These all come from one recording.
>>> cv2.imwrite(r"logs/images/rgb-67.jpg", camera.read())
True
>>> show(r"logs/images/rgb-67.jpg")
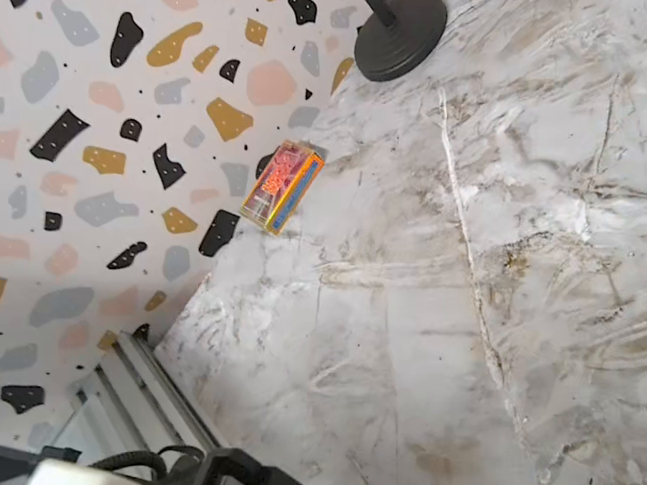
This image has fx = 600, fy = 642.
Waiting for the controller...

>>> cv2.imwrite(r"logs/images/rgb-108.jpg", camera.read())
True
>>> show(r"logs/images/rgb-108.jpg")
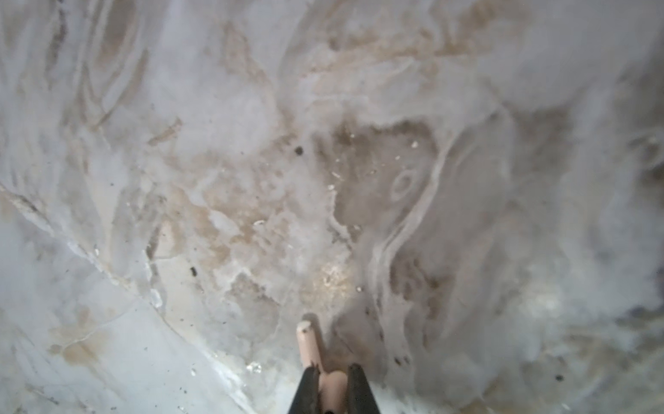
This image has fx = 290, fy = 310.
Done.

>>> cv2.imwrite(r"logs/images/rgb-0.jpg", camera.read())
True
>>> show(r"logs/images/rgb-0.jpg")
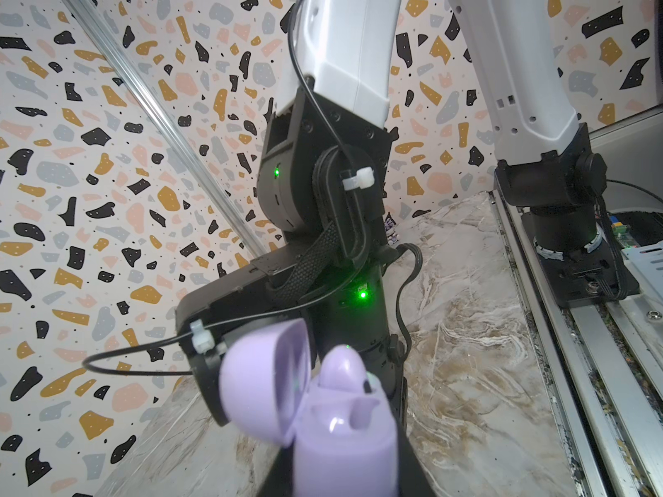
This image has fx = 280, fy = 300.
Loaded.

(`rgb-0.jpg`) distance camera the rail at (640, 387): 0.218 m
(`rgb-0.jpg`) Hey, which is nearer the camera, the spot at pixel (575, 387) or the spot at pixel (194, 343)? The spot at pixel (194, 343)
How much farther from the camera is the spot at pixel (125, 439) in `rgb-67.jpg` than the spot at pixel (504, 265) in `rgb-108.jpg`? 0.563 m
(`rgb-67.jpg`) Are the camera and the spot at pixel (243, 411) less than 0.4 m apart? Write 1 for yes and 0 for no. 0
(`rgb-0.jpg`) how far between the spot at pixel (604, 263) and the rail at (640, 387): 0.136 m
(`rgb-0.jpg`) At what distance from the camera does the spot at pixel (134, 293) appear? 0.658 m
